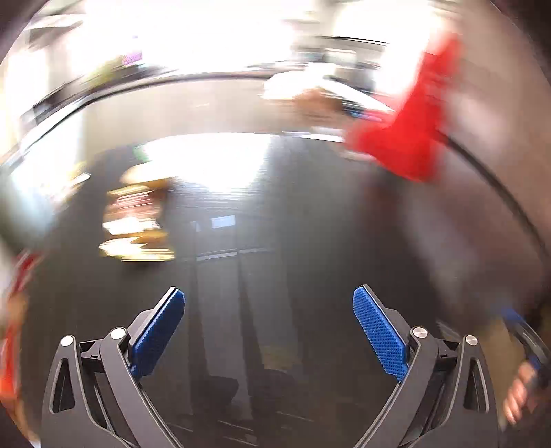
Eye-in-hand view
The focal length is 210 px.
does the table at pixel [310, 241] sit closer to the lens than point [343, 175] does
Yes.
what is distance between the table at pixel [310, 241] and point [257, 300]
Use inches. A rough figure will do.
Approx. 5 inches.
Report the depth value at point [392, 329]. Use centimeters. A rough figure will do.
Approx. 7 centimeters.
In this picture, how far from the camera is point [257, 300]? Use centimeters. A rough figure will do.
Approx. 25 centimeters.
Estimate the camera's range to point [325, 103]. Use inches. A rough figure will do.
Approx. 33 inches.
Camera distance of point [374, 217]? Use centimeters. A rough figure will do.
Approx. 38 centimeters.
